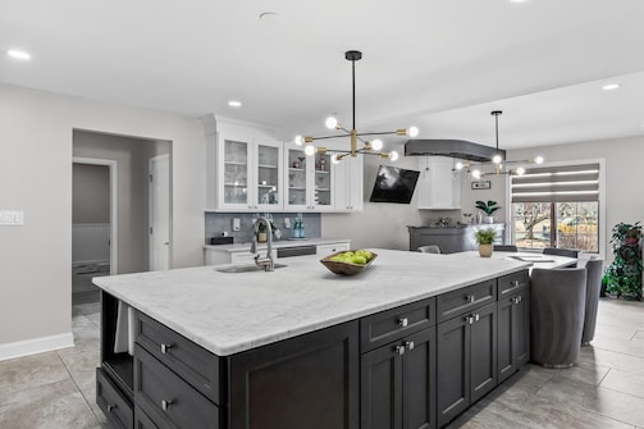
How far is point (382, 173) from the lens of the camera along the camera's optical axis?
255 inches

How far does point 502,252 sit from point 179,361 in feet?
14.1

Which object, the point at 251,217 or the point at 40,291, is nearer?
the point at 40,291

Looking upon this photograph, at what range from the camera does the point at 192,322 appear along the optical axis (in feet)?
4.95

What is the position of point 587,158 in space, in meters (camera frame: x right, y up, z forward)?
(4.42, 0.94, 6.23)

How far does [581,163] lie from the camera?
6.28 m

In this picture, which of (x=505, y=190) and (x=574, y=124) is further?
(x=505, y=190)

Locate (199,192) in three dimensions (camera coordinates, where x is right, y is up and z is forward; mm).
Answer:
(-1484, 265, 5018)

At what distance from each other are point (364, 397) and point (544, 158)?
6.48 m

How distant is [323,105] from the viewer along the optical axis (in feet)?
14.5

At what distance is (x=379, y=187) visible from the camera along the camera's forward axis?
656cm

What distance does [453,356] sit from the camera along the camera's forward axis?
2.19 m

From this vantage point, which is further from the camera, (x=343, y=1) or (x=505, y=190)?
(x=505, y=190)

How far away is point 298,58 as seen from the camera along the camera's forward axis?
3.07 meters

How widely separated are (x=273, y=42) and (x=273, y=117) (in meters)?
2.09

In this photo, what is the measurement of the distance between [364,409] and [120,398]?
1.29 meters

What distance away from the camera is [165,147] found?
203 inches

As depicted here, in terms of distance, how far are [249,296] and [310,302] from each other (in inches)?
13.4

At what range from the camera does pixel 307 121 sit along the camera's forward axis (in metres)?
4.97

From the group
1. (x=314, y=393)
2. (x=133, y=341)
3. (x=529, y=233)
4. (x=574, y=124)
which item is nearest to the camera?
(x=314, y=393)

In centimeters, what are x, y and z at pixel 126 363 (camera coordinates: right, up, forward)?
(-114, -87, 244)

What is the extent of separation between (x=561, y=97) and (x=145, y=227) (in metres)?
5.77

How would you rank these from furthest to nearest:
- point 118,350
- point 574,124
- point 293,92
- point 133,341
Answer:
1. point 574,124
2. point 293,92
3. point 118,350
4. point 133,341
